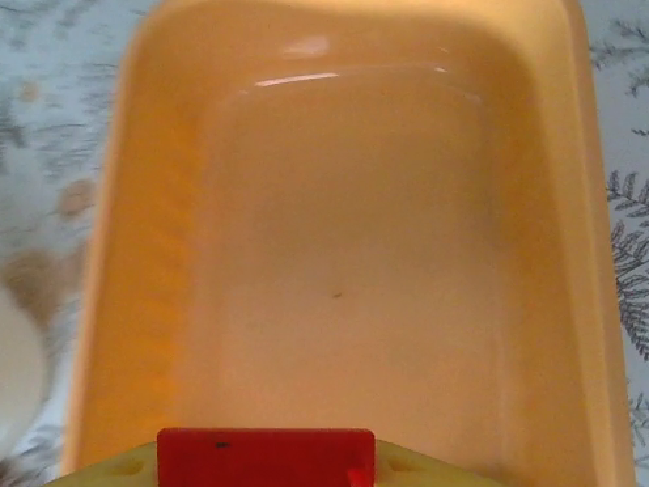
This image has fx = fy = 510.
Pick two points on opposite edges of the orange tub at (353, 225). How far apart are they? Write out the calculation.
Physical size: about 16.3 cm
Edges: (103, 197), (610, 264)
Size in the image = sqrt((610 - 103)^2 + (264 - 197)^2) = 511 px
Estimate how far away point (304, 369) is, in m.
0.215
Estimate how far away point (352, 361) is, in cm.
21.1
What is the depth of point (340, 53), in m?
0.233
